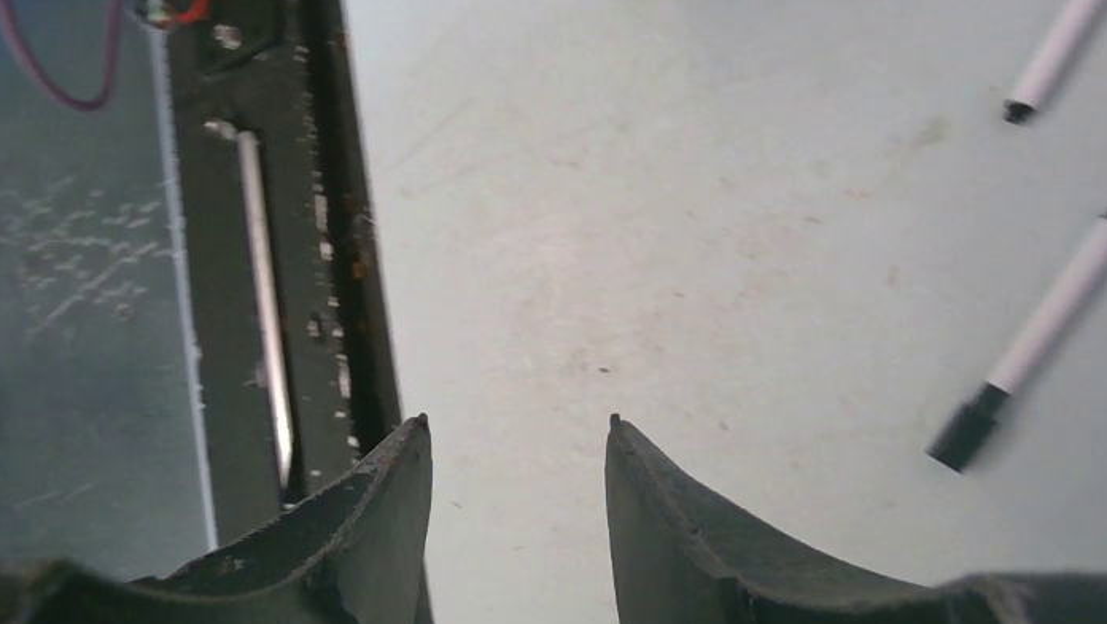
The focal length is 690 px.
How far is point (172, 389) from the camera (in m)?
0.452
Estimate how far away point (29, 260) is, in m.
0.531
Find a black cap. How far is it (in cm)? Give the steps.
Position in the image: (966, 433)
Opposite edges: (943, 462), (999, 390)
Span in the image = sqrt((999 - 943)^2 + (462 - 390)^2) = 91 px
Physical span ≈ 3.2 cm
Distance from the camera = focal length * physical span / span in the image = 690 * 3.2 / 91 = 24.3 cm
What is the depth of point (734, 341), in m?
0.295
